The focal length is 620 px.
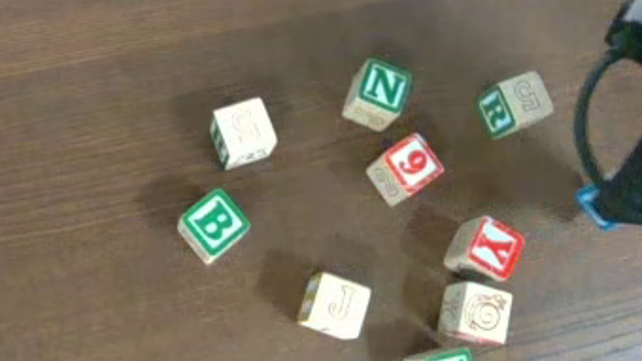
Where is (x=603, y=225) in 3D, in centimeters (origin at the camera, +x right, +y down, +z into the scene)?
(18.9, 3.2, 44.0)

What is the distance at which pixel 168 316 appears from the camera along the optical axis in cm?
35.4

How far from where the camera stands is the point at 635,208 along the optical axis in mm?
378

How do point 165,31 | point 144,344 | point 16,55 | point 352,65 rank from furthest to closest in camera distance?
1. point 352,65
2. point 165,31
3. point 16,55
4. point 144,344

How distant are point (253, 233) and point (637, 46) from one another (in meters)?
0.230

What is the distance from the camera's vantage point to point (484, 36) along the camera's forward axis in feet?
1.543

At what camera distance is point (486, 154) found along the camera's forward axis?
1.453 ft

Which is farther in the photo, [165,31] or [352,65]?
[352,65]

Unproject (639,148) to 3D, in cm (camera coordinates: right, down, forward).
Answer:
(16.9, -1.6, 35.3)

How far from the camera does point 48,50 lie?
0.381m

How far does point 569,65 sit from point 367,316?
246mm

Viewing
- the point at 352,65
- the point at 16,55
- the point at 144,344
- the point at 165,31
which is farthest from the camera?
the point at 352,65

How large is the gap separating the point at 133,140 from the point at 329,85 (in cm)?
13.7

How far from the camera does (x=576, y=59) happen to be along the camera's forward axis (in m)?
0.486

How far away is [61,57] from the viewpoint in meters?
0.381

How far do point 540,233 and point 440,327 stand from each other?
10.2 centimetres

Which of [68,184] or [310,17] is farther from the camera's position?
[310,17]

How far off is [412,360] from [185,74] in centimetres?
23.0

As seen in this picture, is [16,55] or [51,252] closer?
[51,252]

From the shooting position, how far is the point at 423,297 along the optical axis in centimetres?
40.0

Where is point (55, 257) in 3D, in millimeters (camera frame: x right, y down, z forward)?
(-158, 46, 346)

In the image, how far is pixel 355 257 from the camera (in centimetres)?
39.6

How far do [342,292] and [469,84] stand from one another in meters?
0.189
